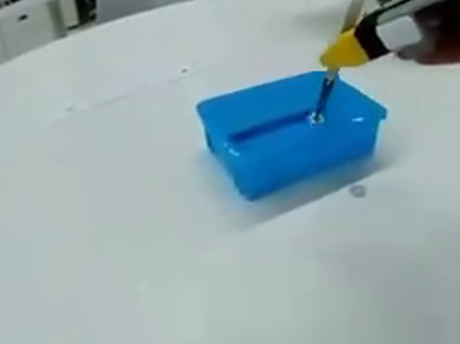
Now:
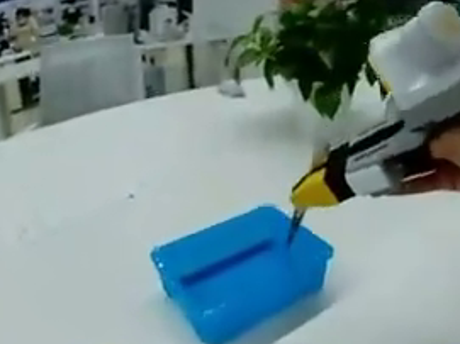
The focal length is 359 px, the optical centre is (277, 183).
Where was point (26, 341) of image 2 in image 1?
[61, 199]
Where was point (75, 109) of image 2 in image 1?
[132, 13]
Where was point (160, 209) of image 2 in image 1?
[213, 81]
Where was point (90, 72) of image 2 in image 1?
out of view
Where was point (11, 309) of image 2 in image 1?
[51, 173]
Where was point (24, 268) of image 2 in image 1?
[70, 137]
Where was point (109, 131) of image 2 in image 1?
[166, 23]
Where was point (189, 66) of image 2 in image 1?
out of view
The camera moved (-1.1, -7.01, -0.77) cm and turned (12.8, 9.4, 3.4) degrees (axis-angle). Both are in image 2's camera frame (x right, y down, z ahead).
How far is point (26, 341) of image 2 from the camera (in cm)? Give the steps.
Same point in image 1: (61, 199)
Lens distortion: too large to triangulate
Depth ≈ 29.8 cm
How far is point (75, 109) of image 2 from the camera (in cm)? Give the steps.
Same point in image 1: (132, 13)
Lens distortion: too large to triangulate
Depth ≈ 132.2 cm
